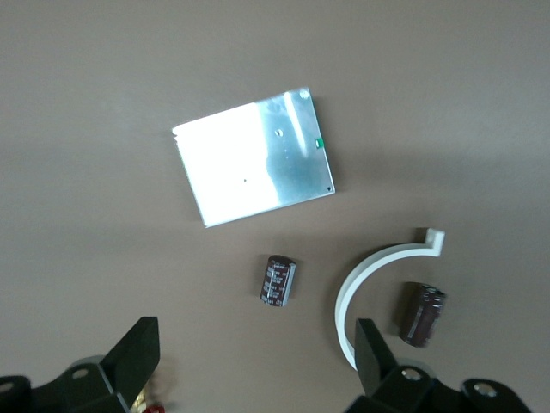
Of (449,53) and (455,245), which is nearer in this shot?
(449,53)

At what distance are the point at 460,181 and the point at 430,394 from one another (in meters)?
0.29

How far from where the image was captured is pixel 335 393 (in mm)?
394

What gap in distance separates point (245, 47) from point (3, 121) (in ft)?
0.89

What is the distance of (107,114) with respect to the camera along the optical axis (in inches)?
13.63

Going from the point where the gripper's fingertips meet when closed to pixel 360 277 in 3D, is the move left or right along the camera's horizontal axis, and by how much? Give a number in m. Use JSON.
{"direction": "right", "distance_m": 0.095}

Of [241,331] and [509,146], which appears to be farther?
[241,331]

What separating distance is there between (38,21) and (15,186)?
6.84 inches

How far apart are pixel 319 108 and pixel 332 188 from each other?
8.5 cm

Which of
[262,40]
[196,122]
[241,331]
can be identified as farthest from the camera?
[241,331]

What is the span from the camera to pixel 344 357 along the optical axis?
0.39m

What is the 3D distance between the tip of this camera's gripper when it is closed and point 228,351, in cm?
25.3

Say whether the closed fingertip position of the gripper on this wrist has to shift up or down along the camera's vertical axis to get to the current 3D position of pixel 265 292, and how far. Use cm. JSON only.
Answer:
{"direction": "down", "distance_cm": 2.3}

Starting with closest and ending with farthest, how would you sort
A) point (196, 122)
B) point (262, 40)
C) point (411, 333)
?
point (196, 122) → point (262, 40) → point (411, 333)

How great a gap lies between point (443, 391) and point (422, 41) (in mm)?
319

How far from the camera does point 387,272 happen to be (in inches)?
14.31

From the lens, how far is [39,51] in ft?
1.11

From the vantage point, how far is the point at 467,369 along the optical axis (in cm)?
38.0

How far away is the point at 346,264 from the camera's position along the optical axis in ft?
1.20

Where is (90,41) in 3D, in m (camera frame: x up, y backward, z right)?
(0.170, -0.334, -0.189)

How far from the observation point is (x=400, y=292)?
36.7 cm

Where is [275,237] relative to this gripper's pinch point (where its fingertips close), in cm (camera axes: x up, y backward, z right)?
(3.3, -19.8, 0.8)

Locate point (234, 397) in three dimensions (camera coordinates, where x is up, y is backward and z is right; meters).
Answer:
(-0.228, -0.402, -0.053)

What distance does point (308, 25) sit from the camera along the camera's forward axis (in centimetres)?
32.1

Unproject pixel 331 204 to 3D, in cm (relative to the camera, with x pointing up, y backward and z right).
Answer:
(0.6, -35.3, 5.7)

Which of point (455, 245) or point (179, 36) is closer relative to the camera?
point (179, 36)

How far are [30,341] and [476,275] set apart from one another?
0.53 metres
